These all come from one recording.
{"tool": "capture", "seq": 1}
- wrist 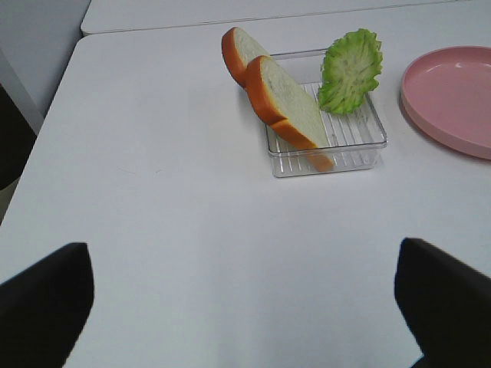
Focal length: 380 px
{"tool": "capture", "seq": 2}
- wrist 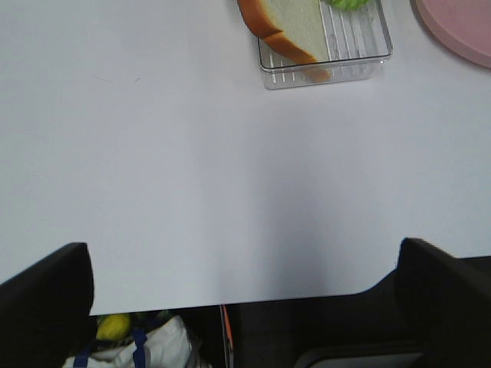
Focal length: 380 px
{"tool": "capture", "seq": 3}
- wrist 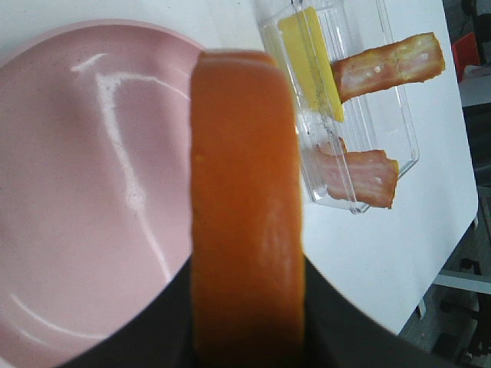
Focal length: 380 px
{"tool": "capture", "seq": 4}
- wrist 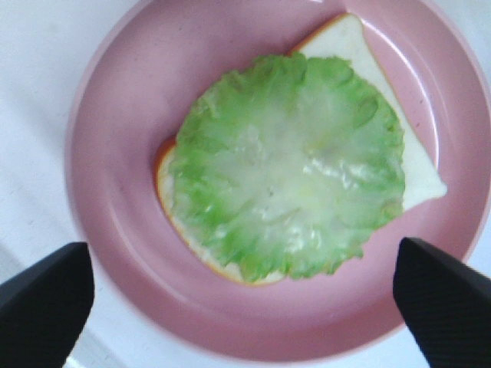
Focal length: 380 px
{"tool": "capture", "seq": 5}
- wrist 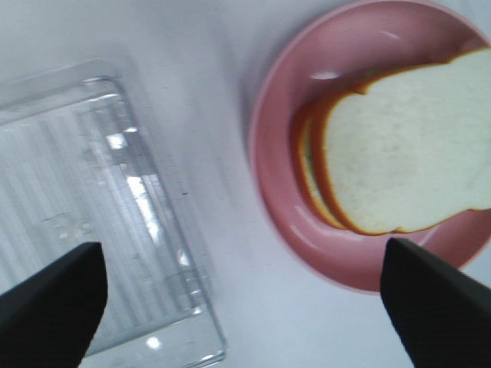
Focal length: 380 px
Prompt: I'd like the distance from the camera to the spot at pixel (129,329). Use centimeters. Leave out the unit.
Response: 28.0

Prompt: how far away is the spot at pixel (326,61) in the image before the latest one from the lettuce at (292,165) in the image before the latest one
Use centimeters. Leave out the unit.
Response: 5.1

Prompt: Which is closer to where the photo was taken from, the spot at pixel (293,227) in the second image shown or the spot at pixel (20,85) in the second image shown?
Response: spot at pixel (293,227) in the second image shown

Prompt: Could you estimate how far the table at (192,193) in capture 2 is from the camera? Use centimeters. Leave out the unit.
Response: 38.4

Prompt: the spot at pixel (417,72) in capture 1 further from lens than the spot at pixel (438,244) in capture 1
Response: yes

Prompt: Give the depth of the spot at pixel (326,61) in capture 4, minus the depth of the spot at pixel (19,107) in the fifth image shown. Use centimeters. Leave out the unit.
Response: -6.3

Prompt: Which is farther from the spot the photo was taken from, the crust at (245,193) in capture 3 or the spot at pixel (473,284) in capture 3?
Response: spot at pixel (473,284) in capture 3

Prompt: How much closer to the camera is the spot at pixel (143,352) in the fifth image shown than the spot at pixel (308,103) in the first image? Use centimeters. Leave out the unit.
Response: 21.1

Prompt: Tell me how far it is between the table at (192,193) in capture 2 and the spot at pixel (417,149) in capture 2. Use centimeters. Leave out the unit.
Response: 23.4

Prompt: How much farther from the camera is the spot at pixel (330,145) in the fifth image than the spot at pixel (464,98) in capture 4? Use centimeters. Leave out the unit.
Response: 3.5

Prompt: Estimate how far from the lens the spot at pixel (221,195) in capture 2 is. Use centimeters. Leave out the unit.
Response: 38.2

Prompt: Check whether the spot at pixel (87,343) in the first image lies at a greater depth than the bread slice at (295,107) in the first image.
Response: no

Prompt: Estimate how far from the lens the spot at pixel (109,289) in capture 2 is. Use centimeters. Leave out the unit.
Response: 35.9

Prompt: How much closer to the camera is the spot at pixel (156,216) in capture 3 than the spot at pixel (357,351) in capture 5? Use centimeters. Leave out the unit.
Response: 7.2

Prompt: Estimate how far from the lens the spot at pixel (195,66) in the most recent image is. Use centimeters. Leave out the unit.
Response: 25.4

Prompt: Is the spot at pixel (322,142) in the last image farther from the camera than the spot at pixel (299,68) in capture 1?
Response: no

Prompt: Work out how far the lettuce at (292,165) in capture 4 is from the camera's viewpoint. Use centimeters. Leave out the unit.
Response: 17.1

